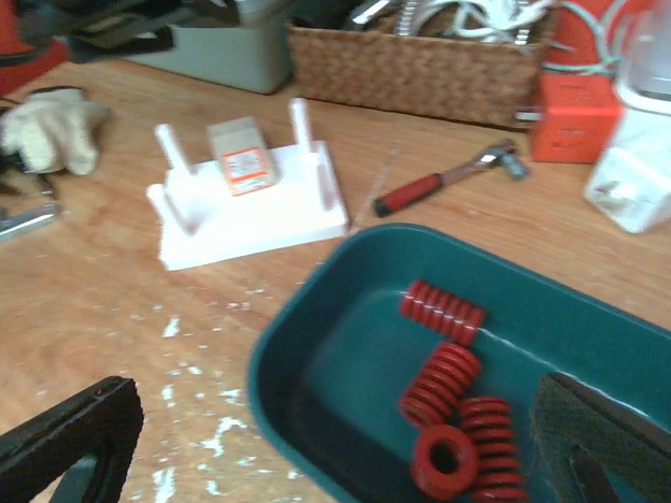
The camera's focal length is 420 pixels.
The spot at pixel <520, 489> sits 21.3 cm from the camera.
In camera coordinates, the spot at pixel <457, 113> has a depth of 42.6 cm.
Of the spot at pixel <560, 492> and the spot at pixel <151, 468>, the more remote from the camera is the spot at pixel <151, 468>.
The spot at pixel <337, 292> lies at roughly 28.6 cm from the camera.
